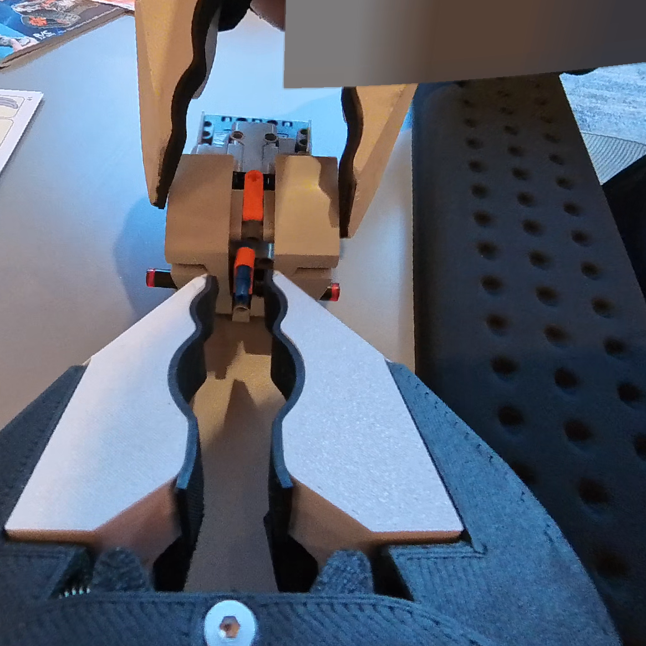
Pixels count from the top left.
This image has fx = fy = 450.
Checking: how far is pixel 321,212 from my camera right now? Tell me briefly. From the lens, pixel 321,212 is about 16.5 centimeters away.
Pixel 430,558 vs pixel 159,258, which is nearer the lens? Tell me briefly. From the camera's viewpoint, the closer of pixel 430,558 and pixel 159,258 is pixel 430,558.
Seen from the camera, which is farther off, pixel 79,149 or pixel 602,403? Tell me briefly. Of pixel 79,149 and pixel 602,403, the more distant from the viewpoint is pixel 79,149.
